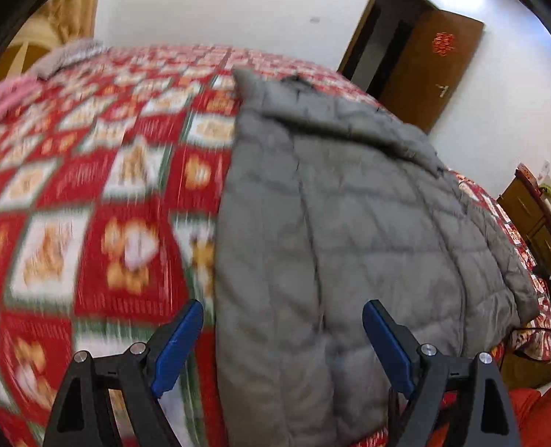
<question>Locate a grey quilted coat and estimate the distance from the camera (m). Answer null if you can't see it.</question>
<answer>(x=335, y=226), 0.195 m</answer>
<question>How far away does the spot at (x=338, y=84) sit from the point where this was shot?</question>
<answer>0.803 m</answer>
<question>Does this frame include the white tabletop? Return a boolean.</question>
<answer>false</answer>
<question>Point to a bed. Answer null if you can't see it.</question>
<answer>(x=95, y=192)</answer>
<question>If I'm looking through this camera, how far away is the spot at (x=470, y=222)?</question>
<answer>0.300 m</answer>
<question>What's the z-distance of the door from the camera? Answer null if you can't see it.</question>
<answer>1.707 m</answer>
